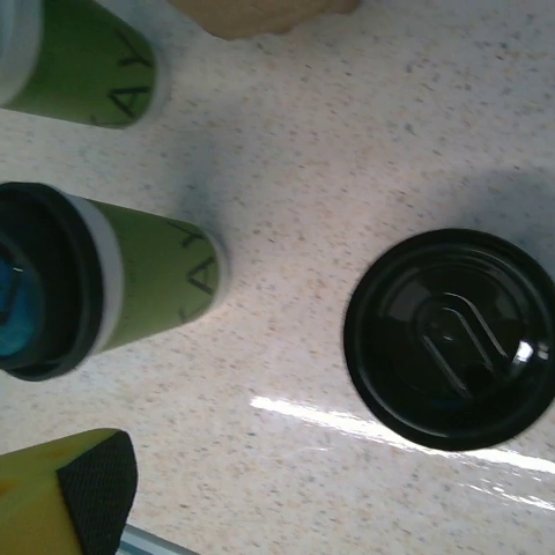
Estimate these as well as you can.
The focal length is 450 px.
Q1. Left or right of the gripper: the black lid seen at (x=32, y=295)?
A1. Left

Q2. Estimate how much forward motion is left before the fingertips come level with the black lid seen at (x=32, y=295). I need it in centimeters.
A2. 8.9 centimetres

